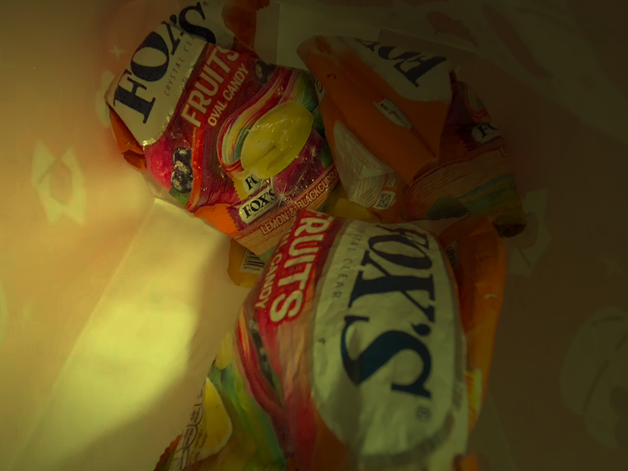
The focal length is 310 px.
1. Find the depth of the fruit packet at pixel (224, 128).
169 millimeters
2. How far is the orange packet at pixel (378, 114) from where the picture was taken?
143 millimeters
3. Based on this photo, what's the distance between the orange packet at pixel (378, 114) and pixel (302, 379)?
113 millimeters
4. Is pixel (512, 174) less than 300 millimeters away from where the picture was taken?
Yes
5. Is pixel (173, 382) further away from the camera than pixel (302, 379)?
Yes
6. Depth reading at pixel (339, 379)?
64 millimeters
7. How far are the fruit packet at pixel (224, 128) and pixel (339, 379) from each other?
140 millimeters
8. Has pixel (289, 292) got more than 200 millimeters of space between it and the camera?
No
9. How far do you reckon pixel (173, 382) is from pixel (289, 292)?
126 millimeters
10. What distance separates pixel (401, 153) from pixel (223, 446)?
122 millimeters
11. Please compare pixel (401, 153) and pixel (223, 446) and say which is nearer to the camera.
Pixel (223, 446)
